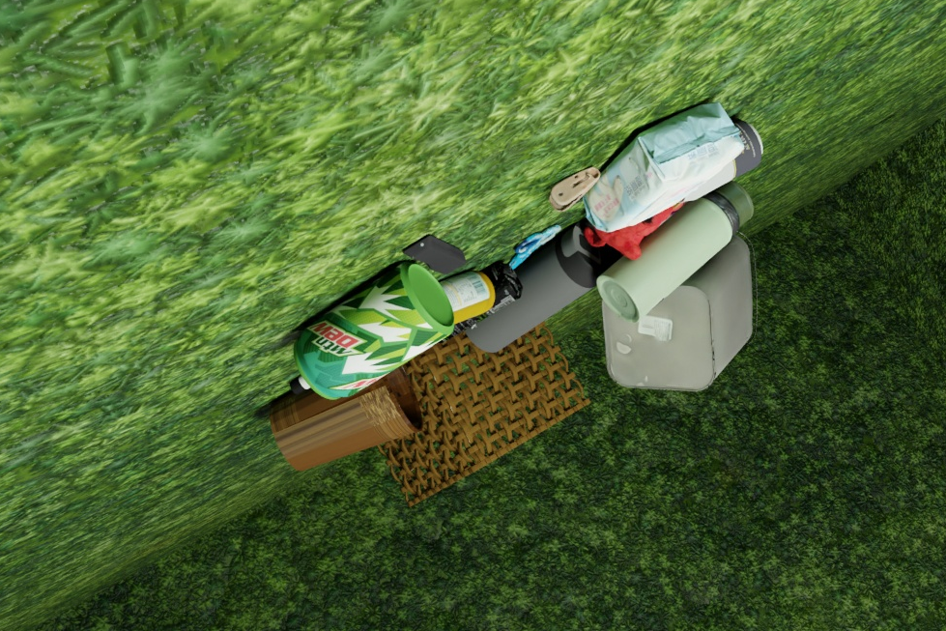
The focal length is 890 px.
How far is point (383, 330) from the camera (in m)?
0.828
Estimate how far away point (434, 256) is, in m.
0.866
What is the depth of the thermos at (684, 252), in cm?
114.4
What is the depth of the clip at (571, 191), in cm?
90.4
